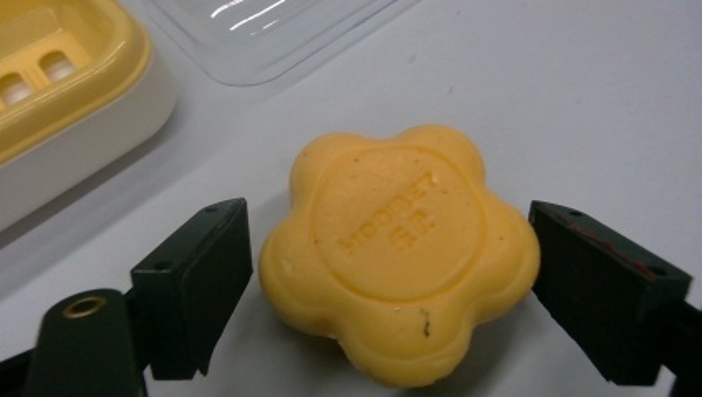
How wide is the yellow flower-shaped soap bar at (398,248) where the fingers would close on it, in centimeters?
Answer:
5.8 cm
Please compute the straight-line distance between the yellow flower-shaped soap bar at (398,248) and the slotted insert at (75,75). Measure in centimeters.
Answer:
10.2 cm
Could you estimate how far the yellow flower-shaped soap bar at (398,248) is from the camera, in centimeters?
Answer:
7.7 cm
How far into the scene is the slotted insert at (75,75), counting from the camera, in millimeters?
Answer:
100 mm
